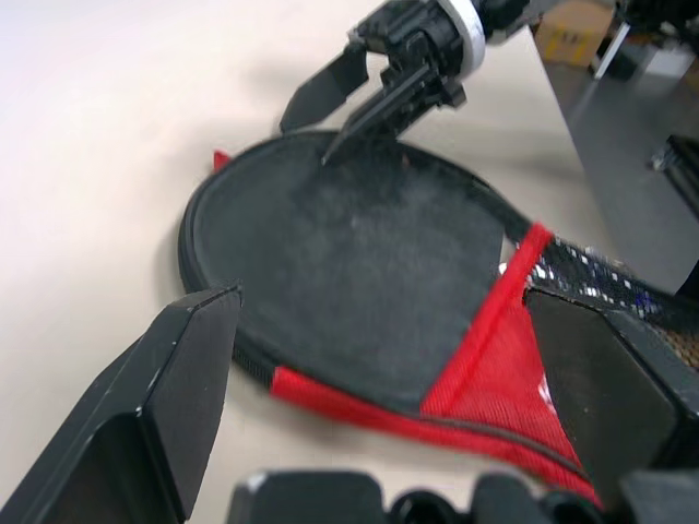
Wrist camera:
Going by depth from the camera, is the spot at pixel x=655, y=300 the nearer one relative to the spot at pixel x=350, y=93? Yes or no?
yes
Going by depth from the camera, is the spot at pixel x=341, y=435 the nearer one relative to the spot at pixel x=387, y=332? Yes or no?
yes
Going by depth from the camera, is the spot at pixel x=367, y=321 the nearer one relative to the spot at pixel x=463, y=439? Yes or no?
no
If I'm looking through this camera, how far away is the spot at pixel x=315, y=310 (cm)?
20.2 cm
